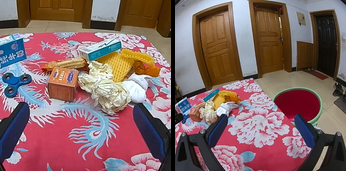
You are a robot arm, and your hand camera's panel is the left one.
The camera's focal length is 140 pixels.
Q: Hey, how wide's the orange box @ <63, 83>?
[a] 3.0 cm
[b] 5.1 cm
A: b
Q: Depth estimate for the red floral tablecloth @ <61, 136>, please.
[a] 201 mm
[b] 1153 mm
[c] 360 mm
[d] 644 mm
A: a
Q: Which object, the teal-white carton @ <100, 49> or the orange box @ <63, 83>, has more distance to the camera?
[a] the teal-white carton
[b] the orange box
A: a
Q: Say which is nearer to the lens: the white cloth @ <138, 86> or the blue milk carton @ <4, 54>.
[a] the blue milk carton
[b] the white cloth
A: b
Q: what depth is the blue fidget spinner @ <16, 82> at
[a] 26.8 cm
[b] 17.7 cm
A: a
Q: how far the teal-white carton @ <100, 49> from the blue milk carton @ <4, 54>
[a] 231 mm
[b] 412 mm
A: a
